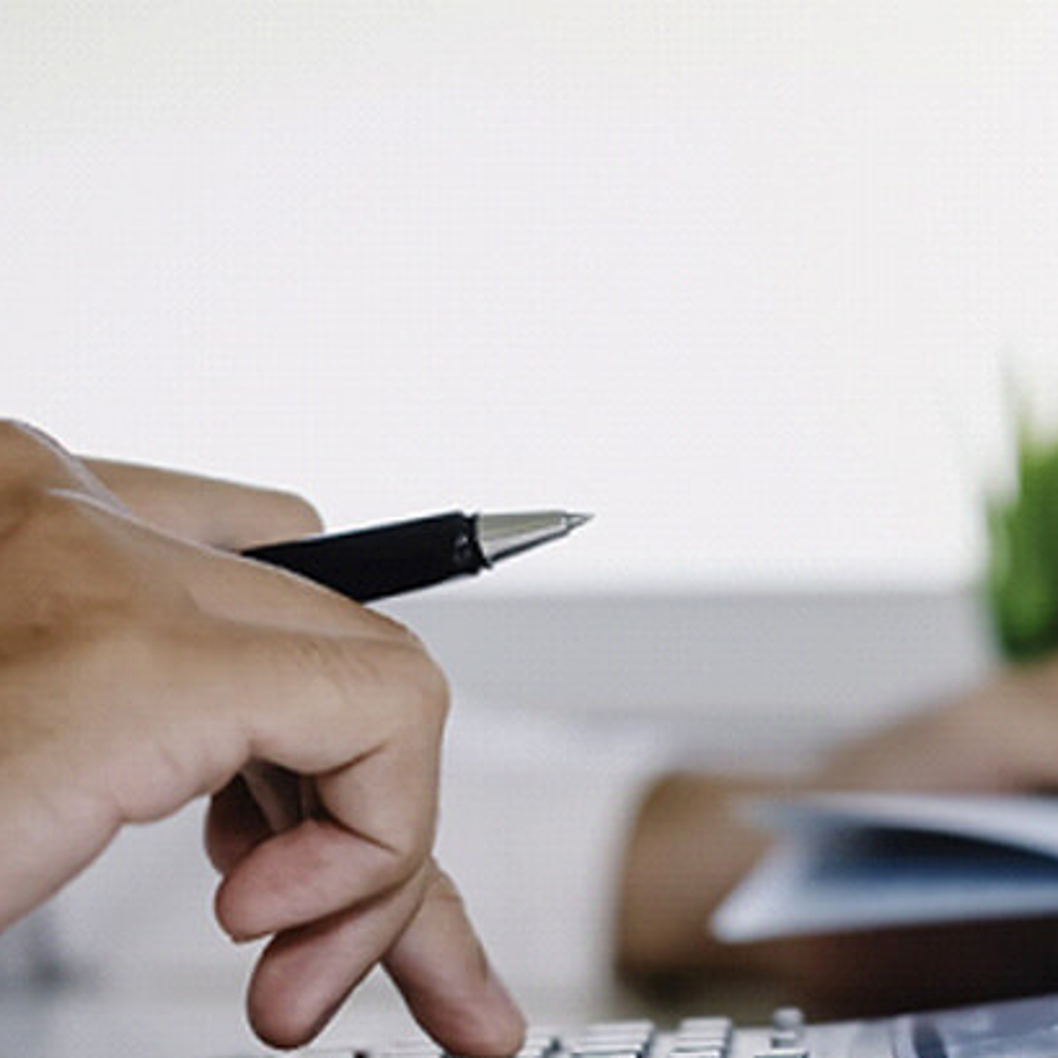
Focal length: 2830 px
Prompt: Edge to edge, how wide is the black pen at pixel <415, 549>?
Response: roughly 1.0 cm

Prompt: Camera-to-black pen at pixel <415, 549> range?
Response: I'd say 42.7 cm.

